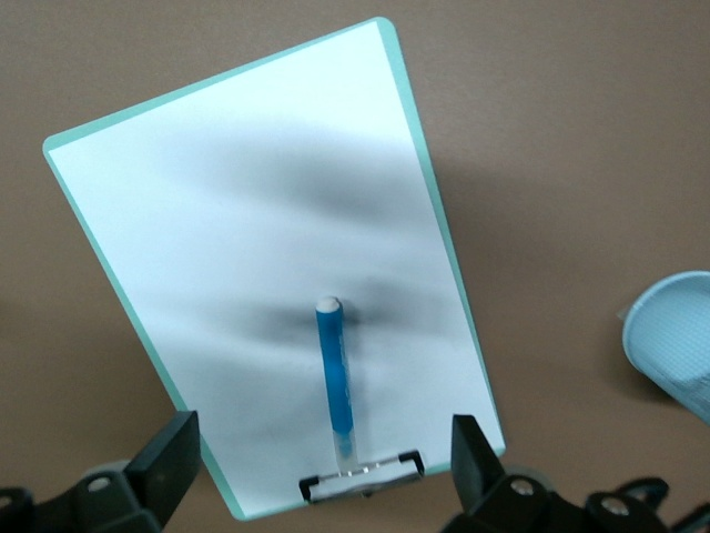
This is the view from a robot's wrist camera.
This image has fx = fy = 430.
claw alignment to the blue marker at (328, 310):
Left by 7 mm, up by 20 mm.
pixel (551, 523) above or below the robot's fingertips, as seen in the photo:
Below.
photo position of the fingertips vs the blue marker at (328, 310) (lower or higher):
Lower.
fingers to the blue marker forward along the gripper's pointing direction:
115 mm.
